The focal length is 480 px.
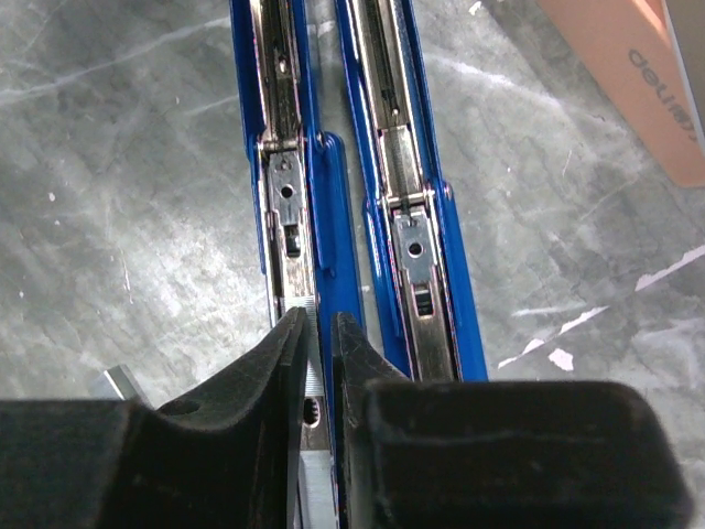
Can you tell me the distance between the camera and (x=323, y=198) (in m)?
0.16

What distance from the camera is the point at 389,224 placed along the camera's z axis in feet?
0.48

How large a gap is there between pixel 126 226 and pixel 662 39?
0.611 ft

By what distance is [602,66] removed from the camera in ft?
0.50

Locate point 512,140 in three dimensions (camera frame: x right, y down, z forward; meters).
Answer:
(0.055, -0.043, 0.165)

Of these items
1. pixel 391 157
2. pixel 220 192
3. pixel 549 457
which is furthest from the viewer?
pixel 220 192

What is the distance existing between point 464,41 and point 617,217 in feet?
0.26

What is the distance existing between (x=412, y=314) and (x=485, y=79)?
85mm

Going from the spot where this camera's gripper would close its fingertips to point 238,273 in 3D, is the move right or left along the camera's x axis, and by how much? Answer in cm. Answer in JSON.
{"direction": "left", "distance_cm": 3.4}

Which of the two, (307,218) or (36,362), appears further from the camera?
(36,362)

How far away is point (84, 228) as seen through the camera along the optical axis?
0.631 ft

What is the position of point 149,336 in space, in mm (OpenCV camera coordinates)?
(-83, 29, 192)

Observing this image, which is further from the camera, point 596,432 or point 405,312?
point 405,312

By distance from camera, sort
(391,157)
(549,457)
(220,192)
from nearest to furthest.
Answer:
(549,457) → (391,157) → (220,192)

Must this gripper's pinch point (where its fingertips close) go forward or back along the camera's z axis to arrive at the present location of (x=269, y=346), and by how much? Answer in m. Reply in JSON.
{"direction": "back", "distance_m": 0.039}

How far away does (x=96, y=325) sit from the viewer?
19.5 cm

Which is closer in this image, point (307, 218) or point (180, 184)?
point (307, 218)

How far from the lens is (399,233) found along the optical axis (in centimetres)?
14.8

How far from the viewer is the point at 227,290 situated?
0.607ft

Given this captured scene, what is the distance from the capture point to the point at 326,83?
17.2cm

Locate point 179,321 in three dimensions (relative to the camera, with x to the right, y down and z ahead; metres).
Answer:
(-0.069, 0.023, 0.189)

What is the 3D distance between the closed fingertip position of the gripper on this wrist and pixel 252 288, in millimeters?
45

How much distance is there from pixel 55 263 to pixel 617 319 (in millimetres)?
218

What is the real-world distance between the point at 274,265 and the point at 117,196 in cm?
8.2

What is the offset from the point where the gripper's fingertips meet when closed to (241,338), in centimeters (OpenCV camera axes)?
(-3.3, 1.1, 3.6)

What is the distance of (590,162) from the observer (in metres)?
0.16

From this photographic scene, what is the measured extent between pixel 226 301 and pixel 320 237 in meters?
0.06
